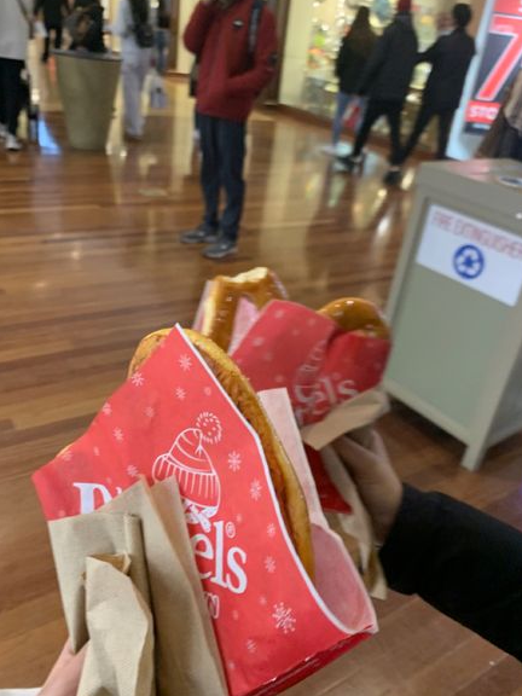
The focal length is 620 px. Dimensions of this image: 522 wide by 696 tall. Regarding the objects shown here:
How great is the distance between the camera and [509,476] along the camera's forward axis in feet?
6.90

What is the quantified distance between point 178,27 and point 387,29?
5874 mm

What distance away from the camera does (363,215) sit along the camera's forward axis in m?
4.73

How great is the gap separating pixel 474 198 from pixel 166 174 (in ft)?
11.4

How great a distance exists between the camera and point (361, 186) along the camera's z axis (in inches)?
218

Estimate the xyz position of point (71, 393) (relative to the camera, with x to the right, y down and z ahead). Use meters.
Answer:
(-0.66, 0.16, 2.18)

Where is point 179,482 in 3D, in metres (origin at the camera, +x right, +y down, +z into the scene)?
(-0.07, 0.11, 0.52)

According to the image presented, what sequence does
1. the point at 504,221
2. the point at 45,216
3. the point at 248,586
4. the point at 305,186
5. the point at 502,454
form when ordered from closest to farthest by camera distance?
the point at 248,586, the point at 504,221, the point at 502,454, the point at 45,216, the point at 305,186

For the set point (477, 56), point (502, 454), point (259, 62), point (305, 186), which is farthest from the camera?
point (477, 56)

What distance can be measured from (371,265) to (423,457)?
73.8 inches

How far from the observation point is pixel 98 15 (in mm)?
4765

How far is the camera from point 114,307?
282 cm

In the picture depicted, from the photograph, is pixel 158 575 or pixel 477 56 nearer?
pixel 158 575

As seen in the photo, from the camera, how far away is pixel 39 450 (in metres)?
1.89

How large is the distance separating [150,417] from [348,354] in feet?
0.77

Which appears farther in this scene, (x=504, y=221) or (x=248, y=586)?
(x=504, y=221)

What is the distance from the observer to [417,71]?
726cm

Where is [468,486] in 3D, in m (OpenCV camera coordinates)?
(0.67, 0.45, 2.01)

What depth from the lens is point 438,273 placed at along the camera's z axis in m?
2.06

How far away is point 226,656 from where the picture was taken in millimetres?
494

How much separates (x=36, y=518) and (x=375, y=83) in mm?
5034

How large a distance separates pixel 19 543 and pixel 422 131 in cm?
537

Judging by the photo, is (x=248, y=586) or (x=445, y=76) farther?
(x=445, y=76)
